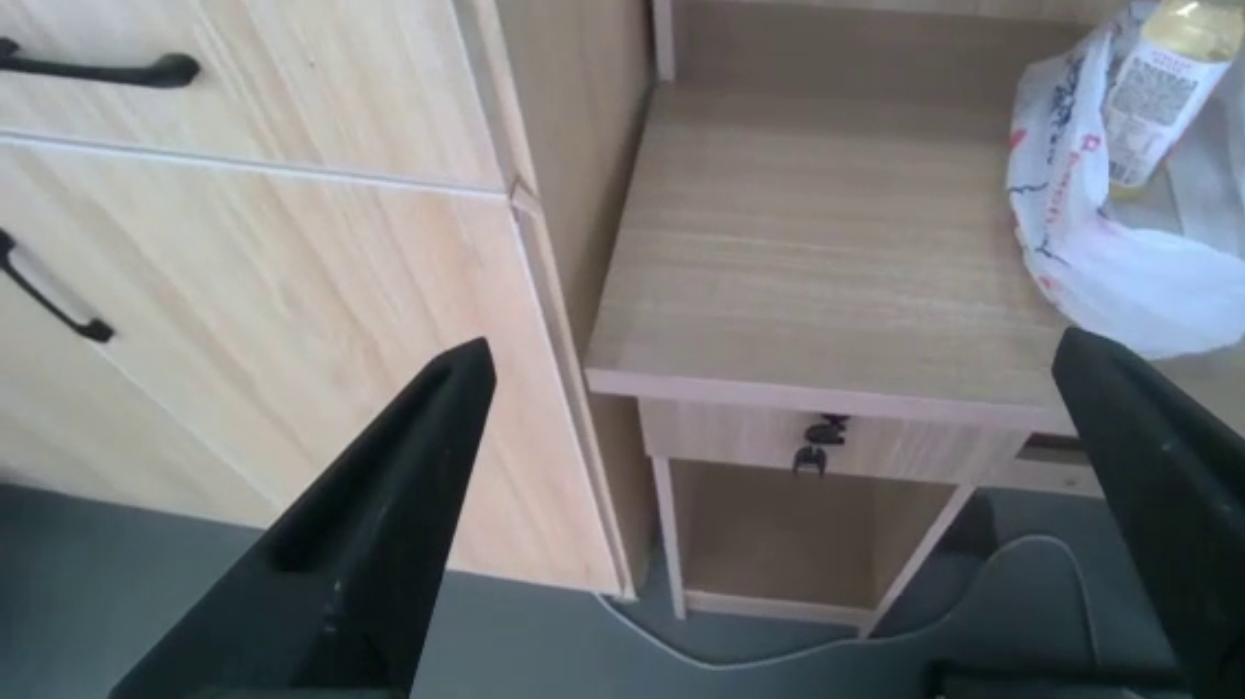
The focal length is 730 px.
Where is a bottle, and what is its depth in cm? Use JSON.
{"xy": [1195, 31], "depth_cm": 48.6}
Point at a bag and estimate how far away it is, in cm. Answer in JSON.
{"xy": [1155, 267], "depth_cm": 44.3}
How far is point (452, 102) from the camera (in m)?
0.38
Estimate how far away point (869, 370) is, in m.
0.50
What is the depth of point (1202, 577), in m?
0.09
